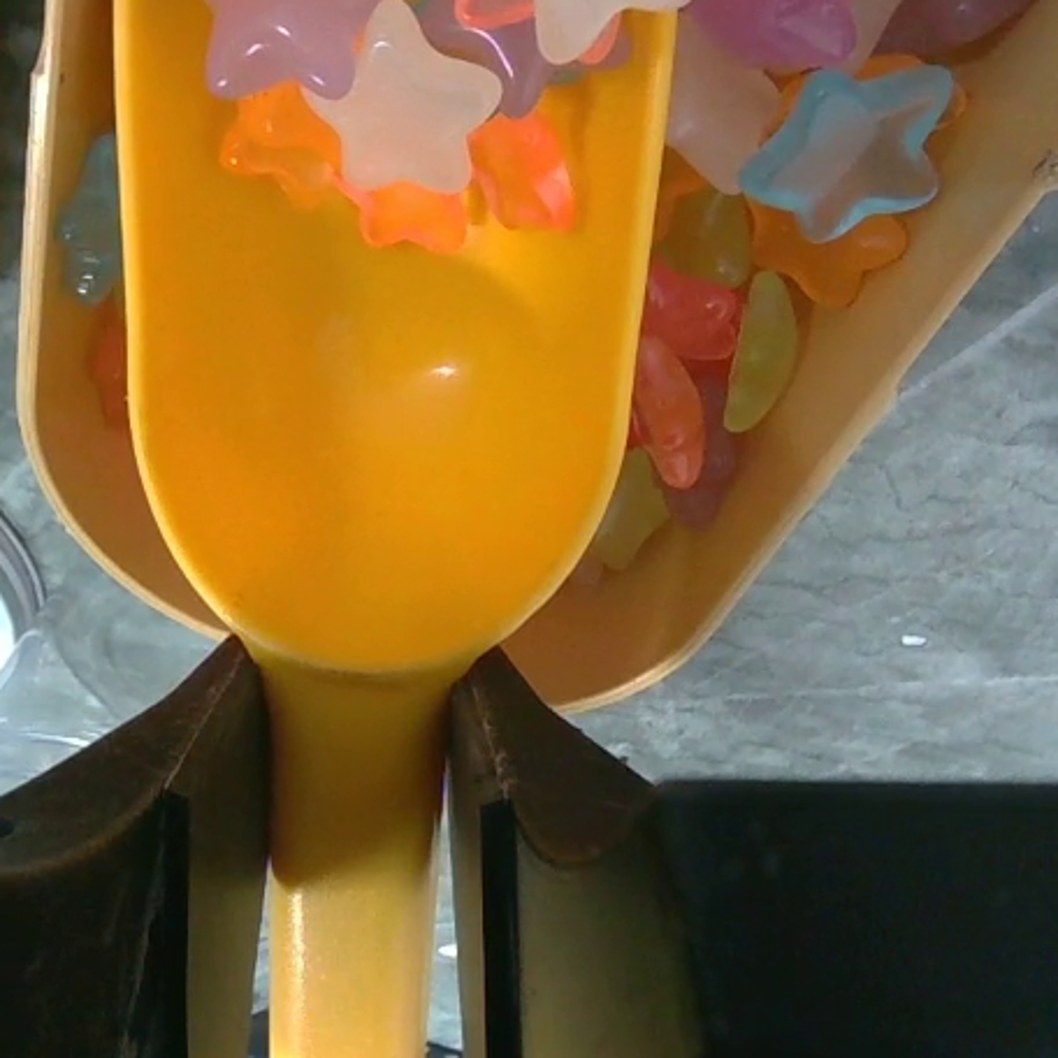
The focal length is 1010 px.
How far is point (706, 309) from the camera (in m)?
0.13
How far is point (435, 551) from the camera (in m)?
0.12
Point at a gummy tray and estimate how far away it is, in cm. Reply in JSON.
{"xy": [764, 532], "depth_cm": 13.2}
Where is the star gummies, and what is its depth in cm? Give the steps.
Pixel: (402, 103)
Edges: (351, 185), (450, 59)
Span in the image = sqrt((450 - 351)**2 + (185 - 59)**2) = 160 px
Physical span ~ 1.8 cm
Distance = focal length * physical span / span in the image = 1010 * 1.8 / 160 = 11.4 cm
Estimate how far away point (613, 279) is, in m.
0.11
